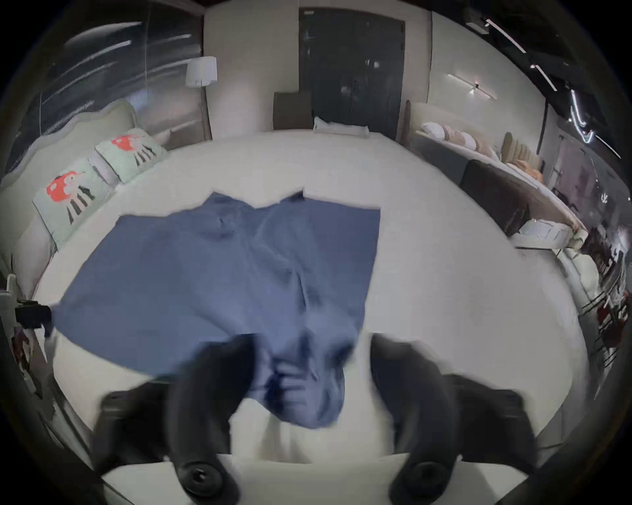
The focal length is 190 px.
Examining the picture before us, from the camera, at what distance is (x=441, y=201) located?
37.1cm

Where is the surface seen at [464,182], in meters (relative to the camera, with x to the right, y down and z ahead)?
(1.306, -0.630, 1.235)

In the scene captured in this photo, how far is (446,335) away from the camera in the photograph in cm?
16.0

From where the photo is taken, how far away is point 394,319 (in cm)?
17.8

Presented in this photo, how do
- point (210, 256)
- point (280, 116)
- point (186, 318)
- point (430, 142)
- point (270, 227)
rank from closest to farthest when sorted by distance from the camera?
1. point (186, 318)
2. point (210, 256)
3. point (270, 227)
4. point (280, 116)
5. point (430, 142)

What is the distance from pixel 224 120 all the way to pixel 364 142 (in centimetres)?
240.1

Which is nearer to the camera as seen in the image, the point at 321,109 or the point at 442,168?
the point at 442,168

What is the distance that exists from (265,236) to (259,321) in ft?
0.41

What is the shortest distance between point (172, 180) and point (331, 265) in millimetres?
627

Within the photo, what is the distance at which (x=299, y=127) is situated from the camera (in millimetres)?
1555

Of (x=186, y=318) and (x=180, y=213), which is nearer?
(x=186, y=318)

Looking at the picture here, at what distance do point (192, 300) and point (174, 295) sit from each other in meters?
0.03

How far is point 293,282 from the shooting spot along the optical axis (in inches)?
7.64

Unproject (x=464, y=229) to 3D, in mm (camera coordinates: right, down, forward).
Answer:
(295, -47, 295)

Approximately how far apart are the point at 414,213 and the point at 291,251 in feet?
0.81

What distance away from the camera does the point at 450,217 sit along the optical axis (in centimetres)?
32.1

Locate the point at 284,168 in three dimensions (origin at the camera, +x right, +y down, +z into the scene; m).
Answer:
(-0.087, -0.232, 0.471)

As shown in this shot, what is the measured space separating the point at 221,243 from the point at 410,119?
2906 mm

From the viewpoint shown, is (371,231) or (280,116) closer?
(371,231)

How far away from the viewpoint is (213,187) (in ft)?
1.31

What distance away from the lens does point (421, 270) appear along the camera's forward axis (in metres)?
0.22

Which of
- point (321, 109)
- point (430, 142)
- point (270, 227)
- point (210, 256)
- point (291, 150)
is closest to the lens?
point (210, 256)

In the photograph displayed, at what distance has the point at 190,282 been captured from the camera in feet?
0.64
